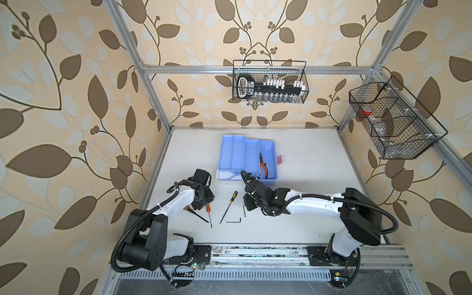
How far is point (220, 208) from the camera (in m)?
0.887
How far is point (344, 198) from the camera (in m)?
0.486
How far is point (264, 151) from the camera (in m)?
1.101
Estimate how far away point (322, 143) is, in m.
1.150
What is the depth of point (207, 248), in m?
0.768
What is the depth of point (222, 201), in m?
0.902
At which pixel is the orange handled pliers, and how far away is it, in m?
(261, 164), 1.032 m
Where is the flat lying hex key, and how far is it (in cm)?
(239, 222), 84.2 cm
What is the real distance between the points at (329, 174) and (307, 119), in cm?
40.2
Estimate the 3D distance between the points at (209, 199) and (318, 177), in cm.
60.2
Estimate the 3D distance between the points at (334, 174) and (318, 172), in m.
0.089
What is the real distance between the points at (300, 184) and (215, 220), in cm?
47.7
